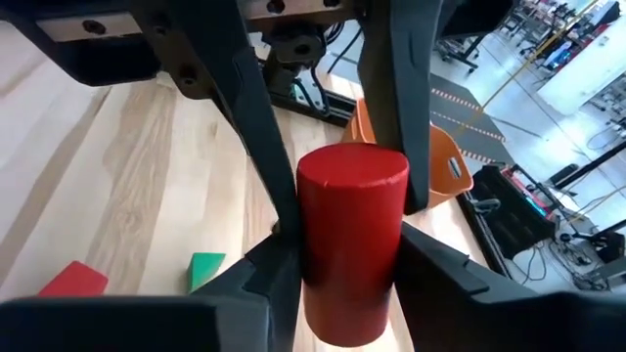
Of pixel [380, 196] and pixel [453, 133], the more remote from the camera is pixel [453, 133].
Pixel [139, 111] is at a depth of 39 cm.
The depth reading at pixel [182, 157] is 37 cm.
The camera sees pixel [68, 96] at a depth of 36 cm.
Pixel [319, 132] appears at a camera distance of 53 cm.
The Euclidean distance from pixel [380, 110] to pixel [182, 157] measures 32 cm.
